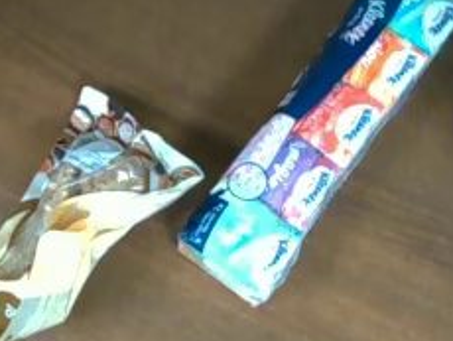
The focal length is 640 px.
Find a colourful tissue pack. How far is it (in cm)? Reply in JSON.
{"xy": [253, 219], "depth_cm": 42.1}
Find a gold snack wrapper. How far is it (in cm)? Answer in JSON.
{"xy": [113, 176], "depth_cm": 43.3}
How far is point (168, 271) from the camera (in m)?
0.473
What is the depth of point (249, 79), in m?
0.510
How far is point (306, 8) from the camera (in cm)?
52.5
